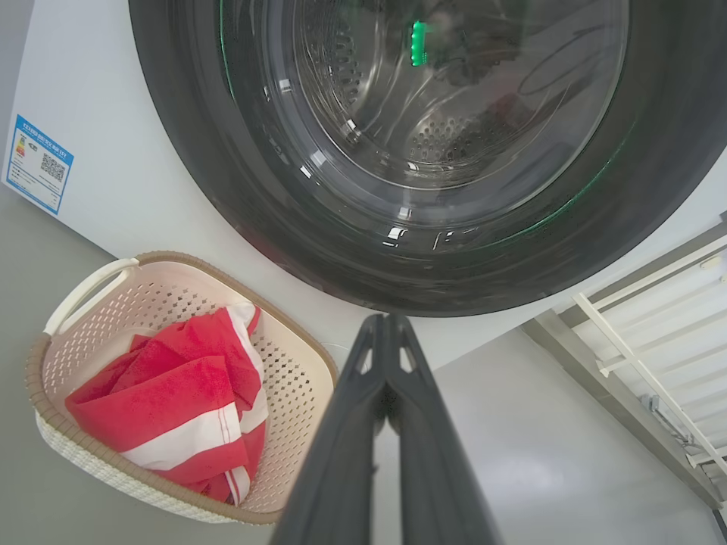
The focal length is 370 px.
Point x=530, y=114 — depth (cm)? Use a full sentence.
=> The image puts point x=530, y=114 at a depth of 35.1 centimeters.
hey which is further back, point x=178, y=176 or point x=658, y=281
Use a full sentence.
=> Looking at point x=178, y=176 and point x=658, y=281, the one further back is point x=658, y=281.
Please tell me the depth of point x=394, y=102 as seen from the camera. Give it in cm. Use a full sentence.
=> The image puts point x=394, y=102 at a depth of 38.5 centimeters.
Straight-line distance, point x=394, y=102 to point x=530, y=114 (cm)? Use a full sentence.
=> The distance from point x=394, y=102 to point x=530, y=114 is 13.5 centimeters.
the depth at point x=585, y=478 (cm)? Use a full sentence.
=> The z-distance from the camera to point x=585, y=478 is 116.8 centimeters.
distance camera point x=438, y=107
Give it in cm. Use a full sentence.
=> Point x=438, y=107 appears at a camera distance of 37.5 centimeters.
Quick one: depth of point x=483, y=109 (cm)? Use a full sentence.
=> Relative to the camera, point x=483, y=109 sits at a depth of 36.3 centimeters.
